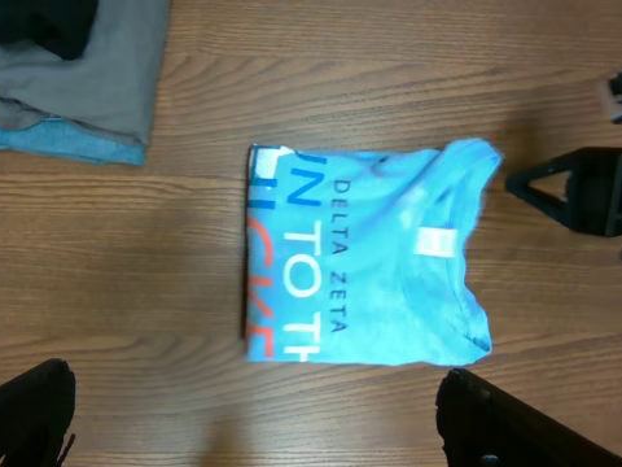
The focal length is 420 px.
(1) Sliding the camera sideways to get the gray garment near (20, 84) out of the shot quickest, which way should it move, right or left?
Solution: right
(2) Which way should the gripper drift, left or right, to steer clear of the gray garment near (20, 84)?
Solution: right
